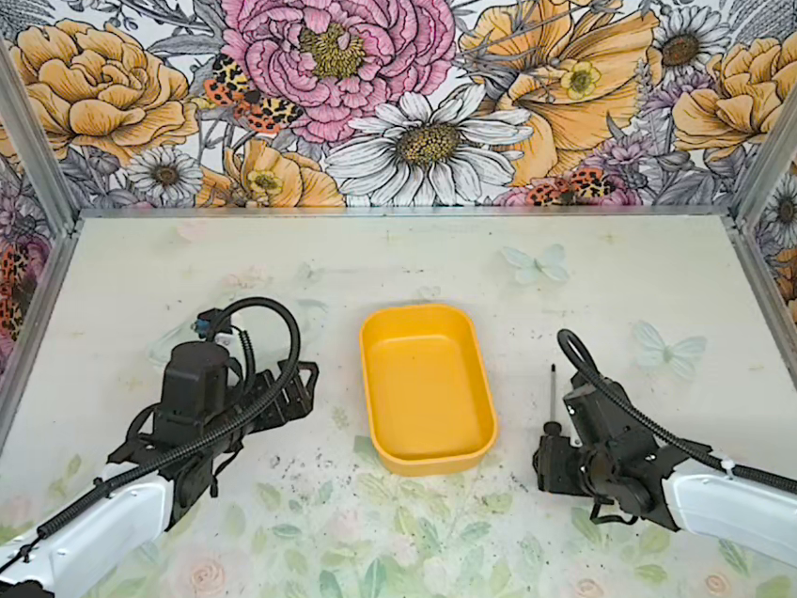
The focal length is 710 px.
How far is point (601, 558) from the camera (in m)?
0.868
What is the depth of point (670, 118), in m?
1.135
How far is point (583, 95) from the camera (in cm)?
110.3
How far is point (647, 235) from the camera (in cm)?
121.6
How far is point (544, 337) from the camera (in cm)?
108.4
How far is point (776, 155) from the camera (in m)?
1.166
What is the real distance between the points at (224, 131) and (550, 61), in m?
0.520
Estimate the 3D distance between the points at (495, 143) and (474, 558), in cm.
64.3
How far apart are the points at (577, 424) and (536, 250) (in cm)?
48.2
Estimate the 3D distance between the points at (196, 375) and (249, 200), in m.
0.642
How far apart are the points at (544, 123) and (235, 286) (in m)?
0.559
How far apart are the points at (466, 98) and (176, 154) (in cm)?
48.8
